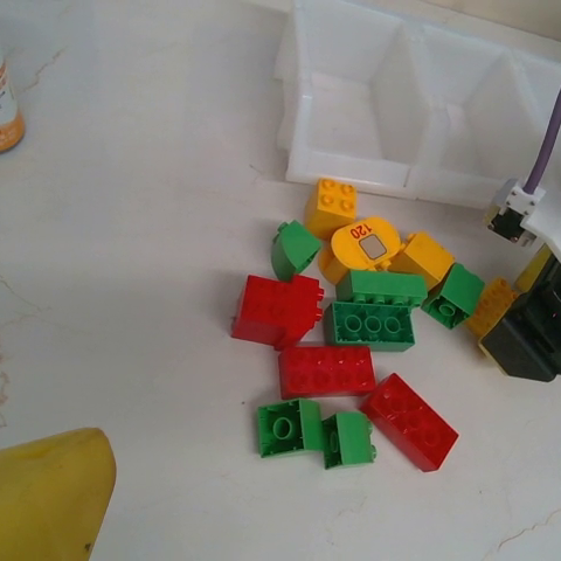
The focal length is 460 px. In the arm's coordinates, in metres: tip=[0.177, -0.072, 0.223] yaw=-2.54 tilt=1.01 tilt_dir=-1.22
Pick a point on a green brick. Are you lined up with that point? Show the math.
Green brick: at (451, 303)
Where the gripper would land if it went straight down: (210, 507)
Offset right in the picture ≈ 0.170 m
Offset up in the picture ≈ 0.151 m
Picture right, in the arm's axes = (cos(yaw), sin(yaw)) = (cos(-2.54), sin(-2.54)) = (-0.824, -0.566)
Picture up, in the arm's axes = (-sin(yaw), cos(yaw)) = (0.566, -0.824)
Move = offset right · picture right + offset up · picture up = 0.170 · (-0.824, -0.566) + 0.151 · (0.566, -0.824) = (-0.055, -0.221) m
New position = tip + move = (0.177, -0.072) + (-0.055, -0.221) = (0.122, -0.293) m
Length of the move = √((-0.055)² + (-0.221)²) = 0.228 m
Lined up (within 0.02 m)? 0.228 ≥ 0.02, so no
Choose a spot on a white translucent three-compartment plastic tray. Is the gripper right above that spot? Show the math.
White translucent three-compartment plastic tray: at (407, 108)
Where the gripper would land if it went straight down: (210, 507)
Offset right in the picture ≈ 0.126 m
Offset up in the picture ≈ 0.326 m
Picture right, in the arm's axes = (cos(yaw), sin(yaw)) = (cos(-2.54), sin(-2.54)) = (-0.824, -0.566)
Picture up, in the arm's axes = (-sin(yaw), cos(yaw)) = (0.566, -0.824)
Move = offset right · picture right + offset up · picture up = 0.126 · (-0.824, -0.566) + 0.326 · (0.566, -0.824) = (0.081, -0.340) m
New position = tip + move = (0.177, -0.072) + (0.081, -0.340) = (0.258, -0.412) m
Length of the move = √(0.081² + (-0.340)²) = 0.350 m
Lined up (within 0.02 m)? 0.350 ≥ 0.02, so no
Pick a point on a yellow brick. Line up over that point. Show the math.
Yellow brick: at (331, 205)
Where the gripper would land if it went straight down: (210, 507)
Offset right in the picture ≈ 0.060 m
Offset up in the picture ≈ 0.209 m
Picture right, in the arm's axes = (cos(yaw), sin(yaw)) = (cos(-2.54), sin(-2.54)) = (-0.824, -0.566)
Picture up, in the arm's axes = (-sin(yaw), cos(yaw)) = (0.566, -0.824)
Move = offset right · picture right + offset up · picture up = 0.060 · (-0.824, -0.566) + 0.209 · (0.566, -0.824) = (0.069, -0.206) m
New position = tip + move = (0.177, -0.072) + (0.069, -0.206) = (0.246, -0.278) m
Length of the move = √(0.069² + (-0.206)²) = 0.217 m
Already lined up (within 0.02 m)? 0.217 ≥ 0.02, so no
